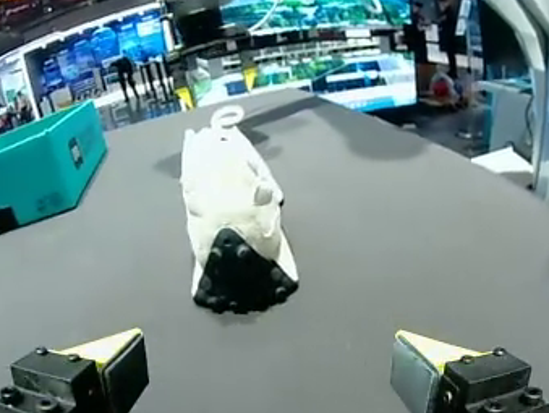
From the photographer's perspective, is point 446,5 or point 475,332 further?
point 446,5

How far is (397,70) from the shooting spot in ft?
9.237

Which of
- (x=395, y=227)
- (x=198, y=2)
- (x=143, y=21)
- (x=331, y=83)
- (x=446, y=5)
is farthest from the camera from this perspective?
(x=143, y=21)

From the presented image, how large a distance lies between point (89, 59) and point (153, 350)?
5.294 metres

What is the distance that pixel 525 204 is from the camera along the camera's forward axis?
0.331m

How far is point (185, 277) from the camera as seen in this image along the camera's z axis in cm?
32.0

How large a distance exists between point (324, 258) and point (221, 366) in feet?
0.467

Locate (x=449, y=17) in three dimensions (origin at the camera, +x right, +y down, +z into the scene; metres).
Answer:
(1.961, -2.171, 3.095)

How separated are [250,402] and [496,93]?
4.355ft

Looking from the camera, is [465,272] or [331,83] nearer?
[465,272]

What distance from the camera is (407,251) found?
0.305 metres

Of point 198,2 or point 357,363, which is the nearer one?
point 357,363

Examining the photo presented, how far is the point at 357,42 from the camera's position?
261.2cm

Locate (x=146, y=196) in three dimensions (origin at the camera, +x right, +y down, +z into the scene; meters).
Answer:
(-0.199, -0.016, 0.509)

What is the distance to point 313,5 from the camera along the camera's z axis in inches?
93.45

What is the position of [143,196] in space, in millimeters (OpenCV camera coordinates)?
(-205, -16, 511)

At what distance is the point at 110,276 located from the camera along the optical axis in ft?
1.105

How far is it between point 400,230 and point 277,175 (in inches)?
8.63

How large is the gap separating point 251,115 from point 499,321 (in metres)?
0.757

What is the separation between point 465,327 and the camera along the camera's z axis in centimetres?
21.3

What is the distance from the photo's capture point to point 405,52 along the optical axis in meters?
2.747

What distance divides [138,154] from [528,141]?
122.3cm

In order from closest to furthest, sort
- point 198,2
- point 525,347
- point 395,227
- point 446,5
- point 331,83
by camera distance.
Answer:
point 525,347 < point 395,227 < point 198,2 < point 331,83 < point 446,5
